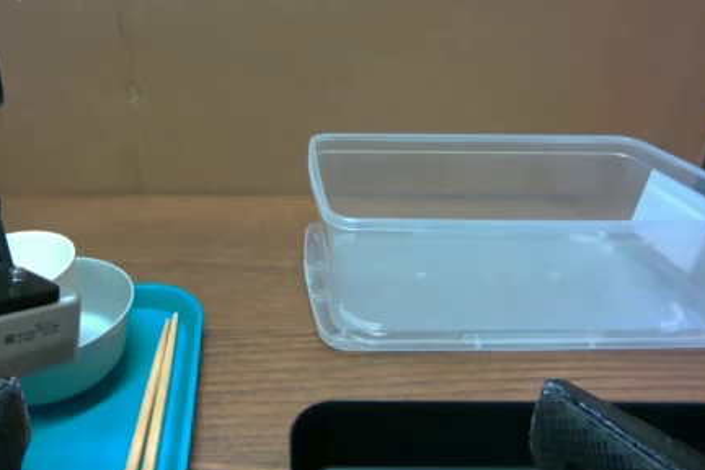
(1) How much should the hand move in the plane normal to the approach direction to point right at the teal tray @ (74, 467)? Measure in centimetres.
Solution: Left by 11.4 cm, then down by 17.9 cm.
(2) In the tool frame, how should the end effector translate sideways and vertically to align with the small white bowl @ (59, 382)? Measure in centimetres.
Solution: Left by 13.5 cm, then down by 15.9 cm.
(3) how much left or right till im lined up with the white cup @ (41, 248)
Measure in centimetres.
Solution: Left by 15.1 cm.
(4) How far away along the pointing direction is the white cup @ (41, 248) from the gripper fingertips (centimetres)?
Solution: About 22.2 cm.
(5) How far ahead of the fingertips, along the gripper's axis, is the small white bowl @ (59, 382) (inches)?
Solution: About 7.0 in.
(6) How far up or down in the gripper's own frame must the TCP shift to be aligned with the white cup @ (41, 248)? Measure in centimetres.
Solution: Down by 8.9 cm.
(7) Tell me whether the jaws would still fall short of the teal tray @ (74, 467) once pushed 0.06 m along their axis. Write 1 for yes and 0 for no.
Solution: 1
